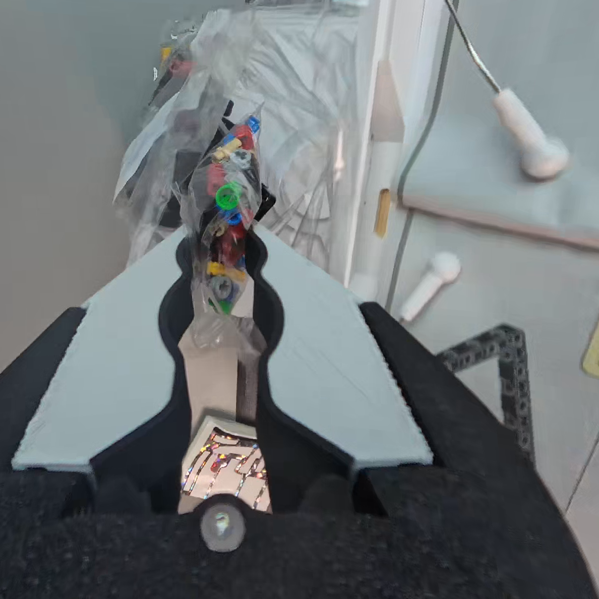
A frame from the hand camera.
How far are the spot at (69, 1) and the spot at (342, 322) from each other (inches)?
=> ~10.8 in
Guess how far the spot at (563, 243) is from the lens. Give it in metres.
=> About 0.130 m from the camera.
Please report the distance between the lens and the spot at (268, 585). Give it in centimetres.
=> Roughly 5.0 cm.
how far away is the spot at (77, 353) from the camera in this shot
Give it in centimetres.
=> The depth is 7.6 cm.
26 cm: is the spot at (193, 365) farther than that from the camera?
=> yes
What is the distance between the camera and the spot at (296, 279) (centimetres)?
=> The depth is 10.5 cm.
